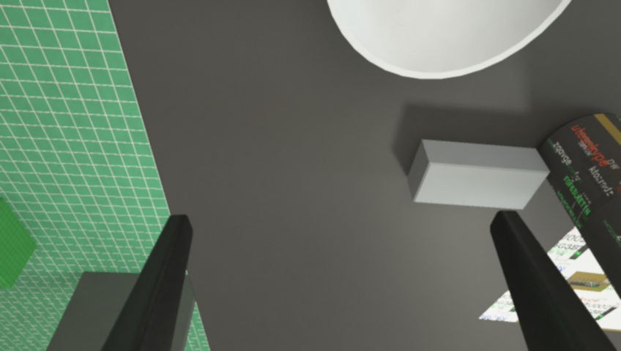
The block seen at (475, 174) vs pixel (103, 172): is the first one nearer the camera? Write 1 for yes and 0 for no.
1

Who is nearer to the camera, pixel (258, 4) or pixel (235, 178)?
pixel (258, 4)

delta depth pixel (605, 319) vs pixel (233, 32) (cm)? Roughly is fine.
approximately 22 centimeters

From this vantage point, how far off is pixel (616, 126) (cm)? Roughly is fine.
approximately 22 centimeters

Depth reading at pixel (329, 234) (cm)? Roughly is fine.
approximately 32 centimeters

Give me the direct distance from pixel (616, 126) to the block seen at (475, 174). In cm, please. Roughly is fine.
approximately 8 centimeters

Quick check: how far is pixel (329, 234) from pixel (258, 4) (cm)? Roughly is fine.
approximately 19 centimeters

